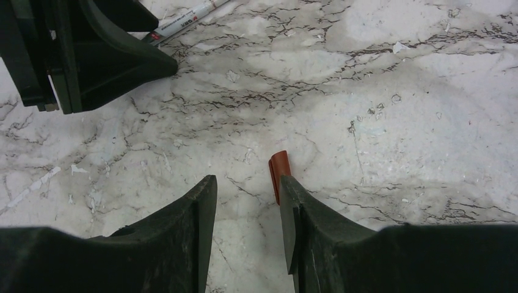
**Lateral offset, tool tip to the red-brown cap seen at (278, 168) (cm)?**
right: 1.9 cm

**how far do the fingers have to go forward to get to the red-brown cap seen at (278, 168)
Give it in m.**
0.024 m

